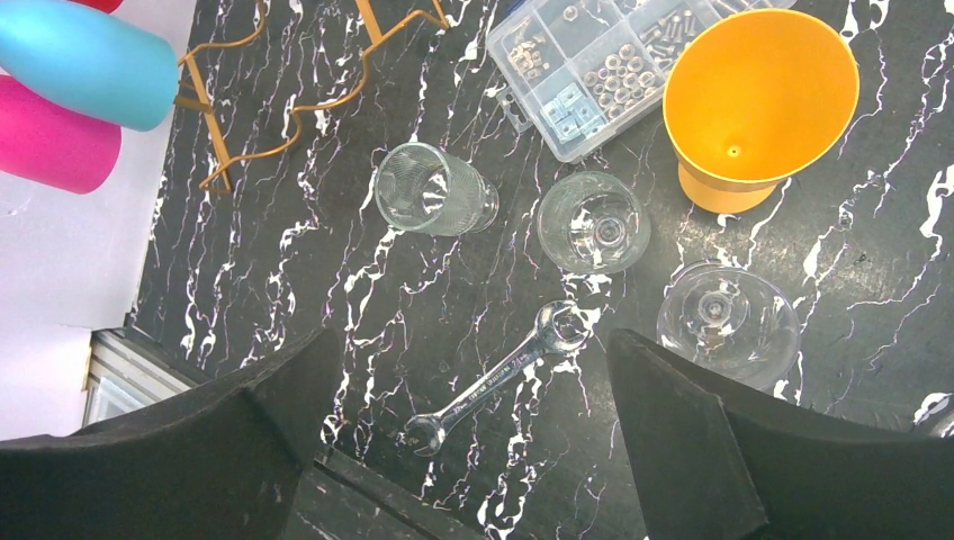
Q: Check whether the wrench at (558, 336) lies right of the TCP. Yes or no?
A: yes
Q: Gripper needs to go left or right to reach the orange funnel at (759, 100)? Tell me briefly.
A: Should be right.
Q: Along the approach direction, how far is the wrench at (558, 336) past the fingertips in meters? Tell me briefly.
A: That'd be 0.15 meters.
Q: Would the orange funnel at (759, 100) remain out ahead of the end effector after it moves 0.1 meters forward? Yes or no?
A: yes
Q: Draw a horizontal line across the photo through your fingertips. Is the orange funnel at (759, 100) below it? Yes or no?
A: No.
